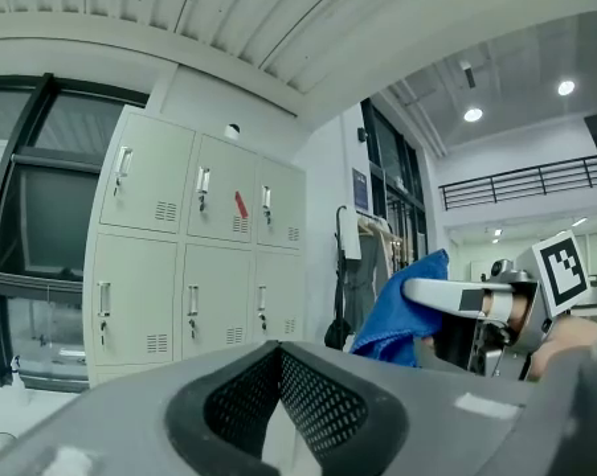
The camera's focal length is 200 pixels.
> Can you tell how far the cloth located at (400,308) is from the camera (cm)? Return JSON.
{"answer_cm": 18.4}
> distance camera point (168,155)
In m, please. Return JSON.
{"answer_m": 0.580}
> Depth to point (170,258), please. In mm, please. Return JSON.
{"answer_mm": 557}
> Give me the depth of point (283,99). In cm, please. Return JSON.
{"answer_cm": 159.7}
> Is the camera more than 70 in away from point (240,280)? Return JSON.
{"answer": false}
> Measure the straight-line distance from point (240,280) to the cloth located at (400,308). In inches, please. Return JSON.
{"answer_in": 25.1}
